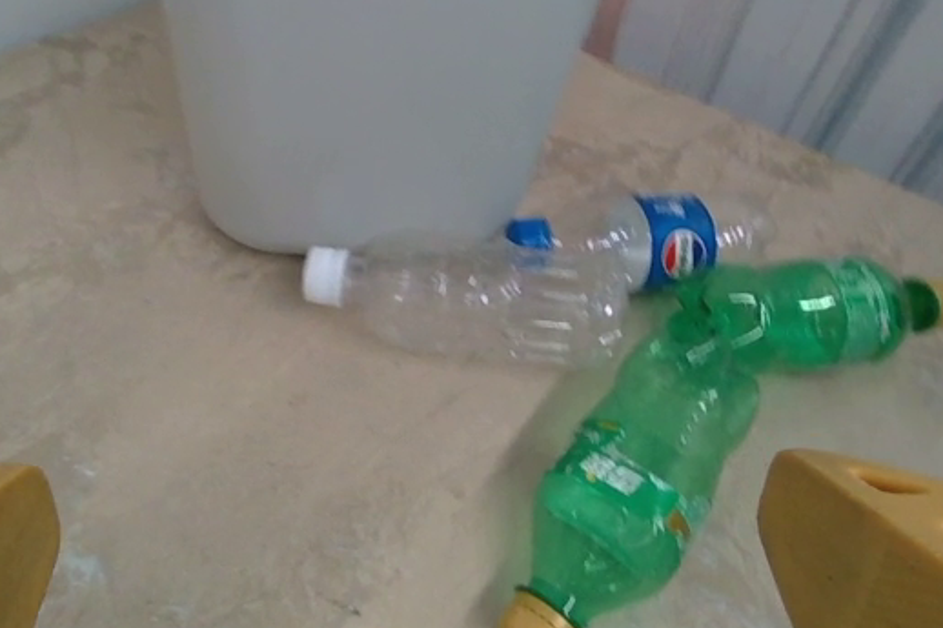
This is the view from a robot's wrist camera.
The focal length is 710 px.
Prompt: Reading the image line by line, starting at the top like a page of text, which of the plastic bottle at <497, 301> or the green bottle at <623, 505> comes later?
Response: The green bottle.

Prompt: If fog creeps into the image from the bottom edge, which of the green bottle at <623, 505> or the plastic bottle at <497, 301> is swallowed first?
Response: The green bottle.

Prompt: From the wrist camera's view, if the gripper slides left, is it moving away from or toward the green bottle at <623, 505>?
Response: Away from.

